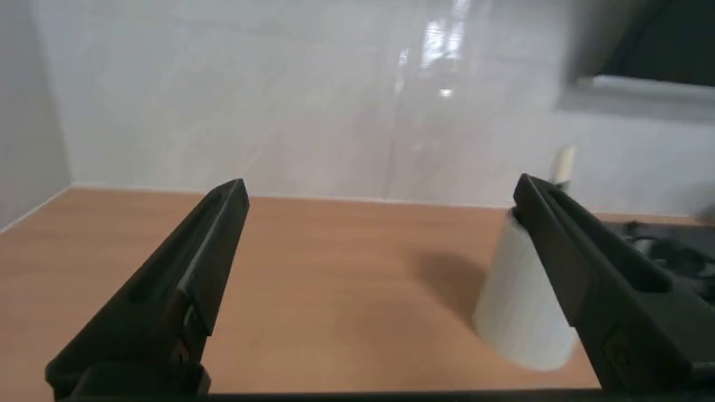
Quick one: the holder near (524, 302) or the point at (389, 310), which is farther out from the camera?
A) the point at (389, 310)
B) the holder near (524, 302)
A) the point at (389, 310)
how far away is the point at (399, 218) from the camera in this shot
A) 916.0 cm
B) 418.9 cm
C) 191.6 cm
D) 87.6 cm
D) 87.6 cm
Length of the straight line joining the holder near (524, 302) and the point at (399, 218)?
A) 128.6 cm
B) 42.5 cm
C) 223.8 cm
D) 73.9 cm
B) 42.5 cm
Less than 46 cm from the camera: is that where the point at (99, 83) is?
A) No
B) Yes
A) No
